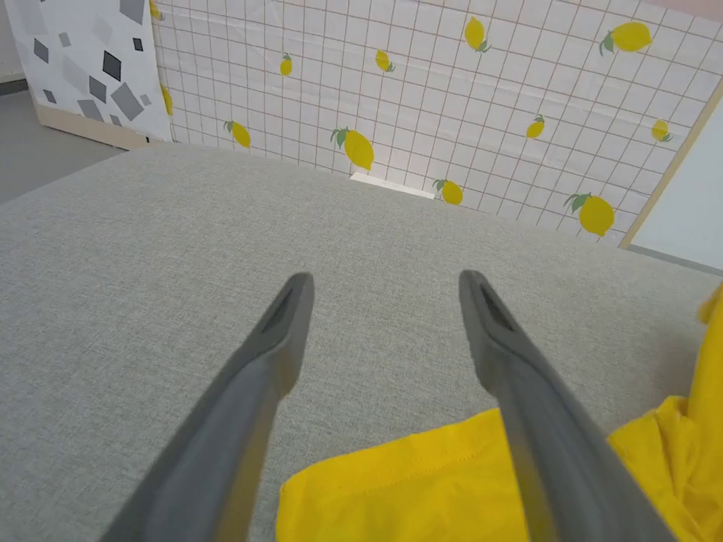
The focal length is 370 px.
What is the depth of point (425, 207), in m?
0.39
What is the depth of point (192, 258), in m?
0.26
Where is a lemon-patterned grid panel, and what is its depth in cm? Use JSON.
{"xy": [456, 97], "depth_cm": 78.3}
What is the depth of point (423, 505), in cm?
14.6
